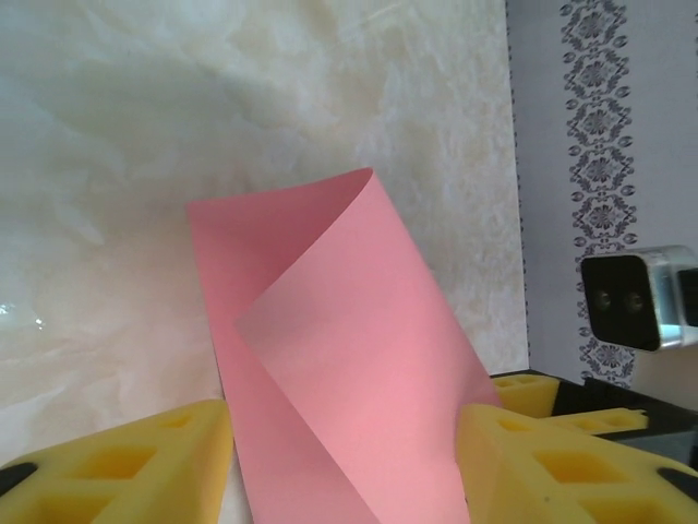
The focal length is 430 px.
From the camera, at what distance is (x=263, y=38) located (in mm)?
211

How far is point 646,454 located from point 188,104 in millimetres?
186

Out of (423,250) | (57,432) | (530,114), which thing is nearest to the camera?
(57,432)

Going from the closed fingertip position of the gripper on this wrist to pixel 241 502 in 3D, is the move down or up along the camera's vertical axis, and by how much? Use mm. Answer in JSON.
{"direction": "down", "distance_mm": 73}

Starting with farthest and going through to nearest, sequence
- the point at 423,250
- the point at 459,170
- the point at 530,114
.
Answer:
the point at 530,114
the point at 459,170
the point at 423,250

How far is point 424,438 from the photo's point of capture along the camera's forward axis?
4.76 inches

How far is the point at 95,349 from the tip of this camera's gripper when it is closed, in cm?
10.2

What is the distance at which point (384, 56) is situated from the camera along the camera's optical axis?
29.5cm

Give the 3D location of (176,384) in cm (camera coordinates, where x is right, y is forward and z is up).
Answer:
(-6.6, 17.1, -4.8)

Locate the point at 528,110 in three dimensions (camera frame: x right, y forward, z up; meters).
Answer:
(0.255, 0.584, 0.212)

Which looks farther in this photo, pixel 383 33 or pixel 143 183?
pixel 383 33

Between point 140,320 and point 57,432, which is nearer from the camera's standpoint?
point 57,432

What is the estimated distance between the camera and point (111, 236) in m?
0.153

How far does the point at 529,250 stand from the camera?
600 mm

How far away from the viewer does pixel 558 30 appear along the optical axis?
556mm

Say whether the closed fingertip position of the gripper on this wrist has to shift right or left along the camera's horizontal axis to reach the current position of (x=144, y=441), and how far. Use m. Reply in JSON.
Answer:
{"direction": "left", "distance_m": 0.034}

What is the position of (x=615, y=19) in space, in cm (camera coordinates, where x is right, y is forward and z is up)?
(33.6, 52.1, 30.2)

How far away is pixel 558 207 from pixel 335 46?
0.442 m

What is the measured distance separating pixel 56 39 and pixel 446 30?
0.324 meters

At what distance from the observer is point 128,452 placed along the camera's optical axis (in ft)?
0.231

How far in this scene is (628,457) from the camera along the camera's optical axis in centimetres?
6.6

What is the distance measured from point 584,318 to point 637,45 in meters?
0.343

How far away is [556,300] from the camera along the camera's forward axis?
0.589m

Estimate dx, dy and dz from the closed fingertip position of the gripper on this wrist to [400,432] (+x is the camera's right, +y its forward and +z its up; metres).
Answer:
(0.015, 0.024, -0.012)

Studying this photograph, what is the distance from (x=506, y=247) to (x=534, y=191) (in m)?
0.168

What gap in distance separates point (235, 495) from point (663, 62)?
625 millimetres
